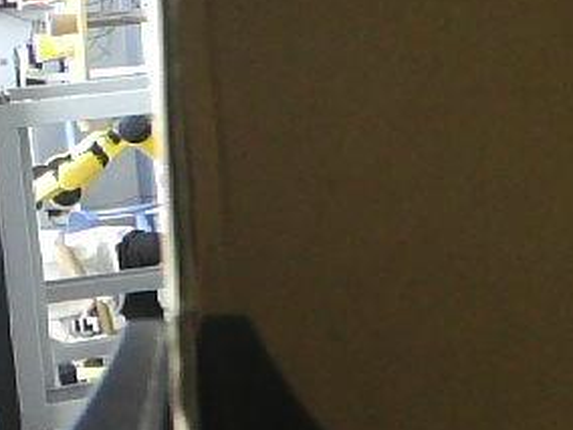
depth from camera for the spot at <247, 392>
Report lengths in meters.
0.098 meters
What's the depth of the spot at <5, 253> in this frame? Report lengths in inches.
64.1 inches
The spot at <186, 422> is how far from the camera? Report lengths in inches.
3.9 inches
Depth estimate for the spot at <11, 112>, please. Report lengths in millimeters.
1576 millimeters
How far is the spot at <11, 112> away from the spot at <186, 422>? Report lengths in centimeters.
155.2 centimeters
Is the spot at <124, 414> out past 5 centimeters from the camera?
yes
